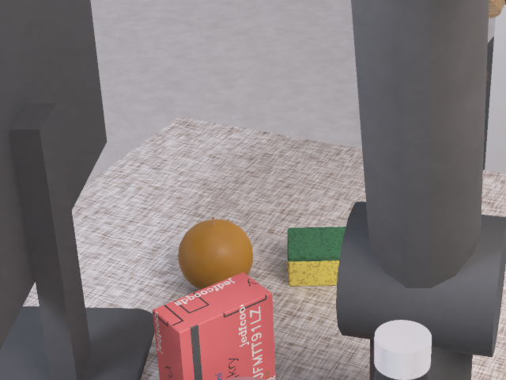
Operator: Estimate the distance between the camera and pixel (496, 187).
Robot: 1.33 metres
Operator: need distance pixel (477, 243) to pixel (258, 202)
Robot: 0.59 metres
Operator: ok so pixel (14, 233) and pixel (96, 303), which one is further away from the camera in this shot
Robot: pixel (96, 303)
Operator: What's the distance to pixel (160, 92) from the camera position?
Robot: 3.85 metres
Operator: Give the depth of pixel (258, 202) relative to the camera.
Robot: 1.32 metres
Operator: Judging from the image, how far is pixel (496, 187) from pixel (160, 92)?
Robot: 2.63 metres
Operator: What is the depth value of pixel (123, 145)?
Robot: 3.45 metres
